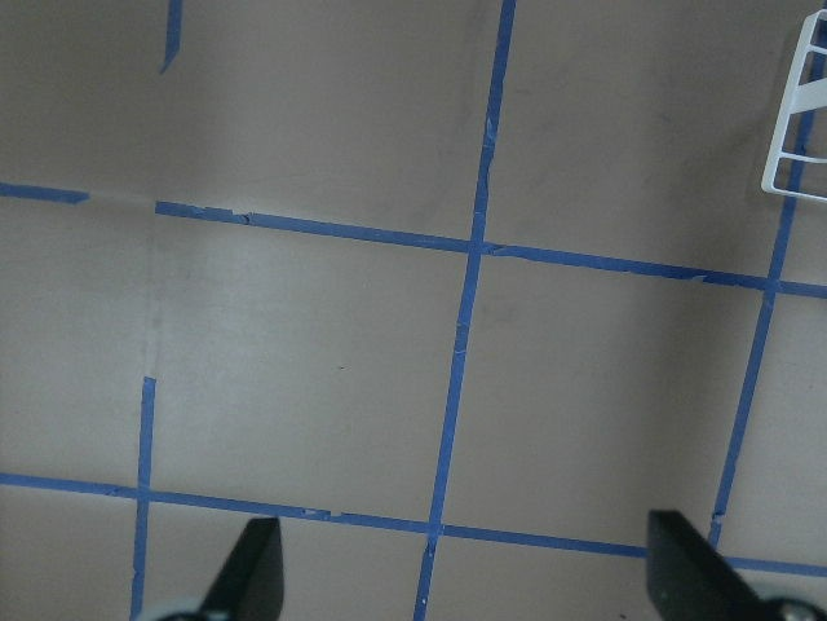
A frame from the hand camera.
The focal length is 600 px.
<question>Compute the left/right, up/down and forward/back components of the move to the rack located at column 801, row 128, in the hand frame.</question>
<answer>Right: 11.0 inches, up: 6.4 inches and forward: 12.3 inches</answer>
